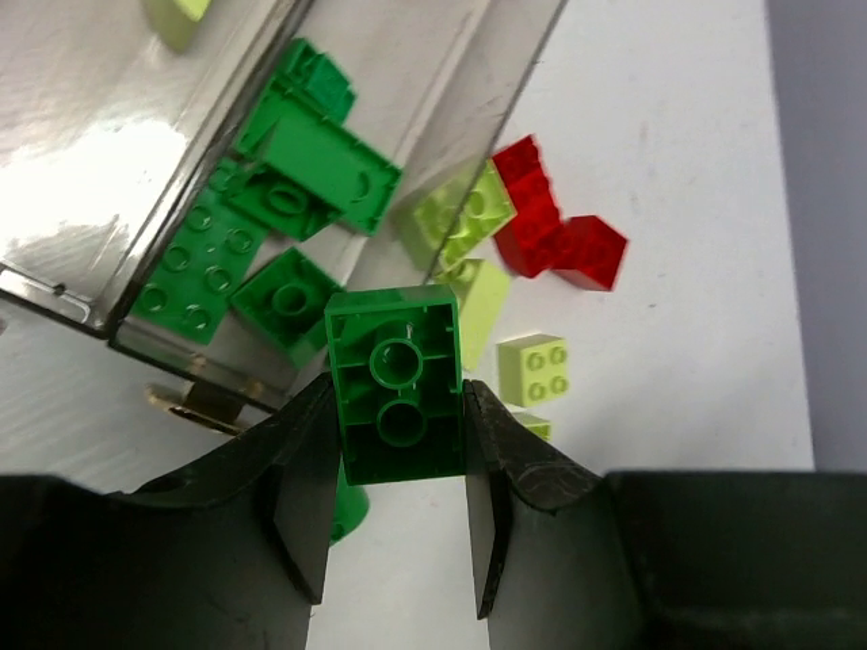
(1) If the green brick located at [285, 298] were pushed to the left in the image, would it end up nearer the photo's centre?
Solution: no
(2) If you cut the photo in half but wanted to keep the green brick located at [285, 298], which half would you keep, left or right?
Solution: left
